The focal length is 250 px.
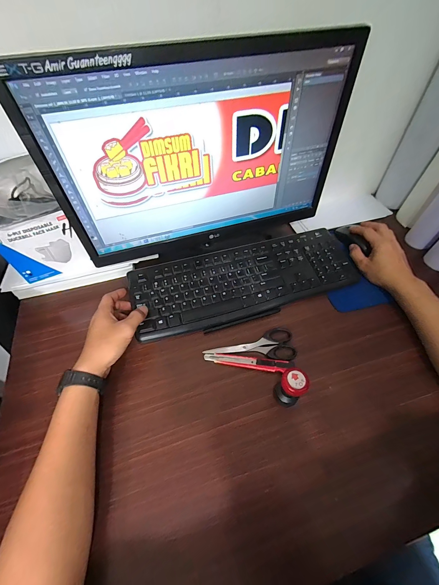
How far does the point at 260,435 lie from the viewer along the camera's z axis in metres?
0.35

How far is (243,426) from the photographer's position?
357mm

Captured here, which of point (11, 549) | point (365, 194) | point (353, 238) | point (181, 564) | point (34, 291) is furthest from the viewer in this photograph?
point (365, 194)

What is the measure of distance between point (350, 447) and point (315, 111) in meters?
0.48

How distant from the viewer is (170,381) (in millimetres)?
399

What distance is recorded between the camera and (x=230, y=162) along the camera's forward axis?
380mm

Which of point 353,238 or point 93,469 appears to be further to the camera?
point 353,238

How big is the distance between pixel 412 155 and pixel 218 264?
1.635 ft

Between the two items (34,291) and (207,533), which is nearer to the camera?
(207,533)

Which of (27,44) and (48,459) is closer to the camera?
(48,459)

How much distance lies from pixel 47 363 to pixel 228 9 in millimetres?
1005

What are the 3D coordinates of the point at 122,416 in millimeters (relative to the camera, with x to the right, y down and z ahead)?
(-143, 183, 368)

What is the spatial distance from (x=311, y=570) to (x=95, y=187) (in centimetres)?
55.3

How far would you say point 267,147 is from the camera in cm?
38.1

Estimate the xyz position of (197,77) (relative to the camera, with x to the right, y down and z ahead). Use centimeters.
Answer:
(-2.6, -25.2, 29.2)

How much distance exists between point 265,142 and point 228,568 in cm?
55.2

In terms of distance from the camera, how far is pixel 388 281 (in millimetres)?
474

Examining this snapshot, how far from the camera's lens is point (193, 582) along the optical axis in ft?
0.90

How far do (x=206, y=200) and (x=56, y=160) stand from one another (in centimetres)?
21.0

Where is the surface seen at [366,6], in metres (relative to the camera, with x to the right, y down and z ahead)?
(0.312, -0.609, 0.530)

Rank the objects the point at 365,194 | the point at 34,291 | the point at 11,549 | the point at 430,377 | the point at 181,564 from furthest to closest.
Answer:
the point at 365,194
the point at 34,291
the point at 430,377
the point at 181,564
the point at 11,549

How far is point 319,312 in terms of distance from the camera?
0.47 metres

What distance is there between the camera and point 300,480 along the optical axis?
32.4 cm
